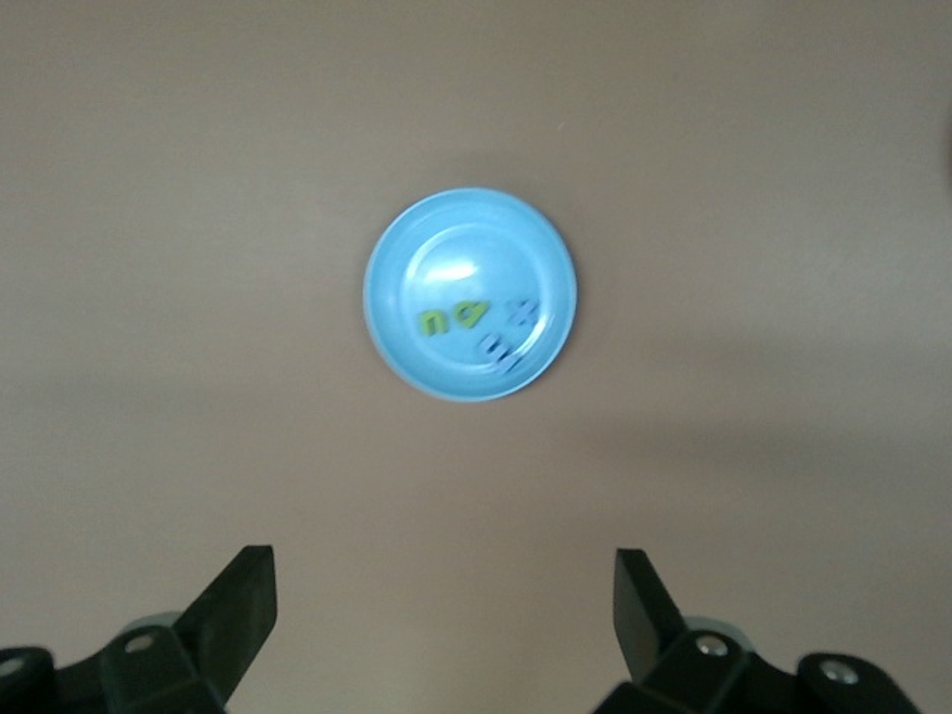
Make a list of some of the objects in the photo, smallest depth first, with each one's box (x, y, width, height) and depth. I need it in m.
1. blue plate: [364, 187, 213, 215], 0.564 m
2. green plastic letter: [454, 300, 35, 29], 0.566 m
3. green plastic letter: [419, 309, 30, 27], 0.569 m

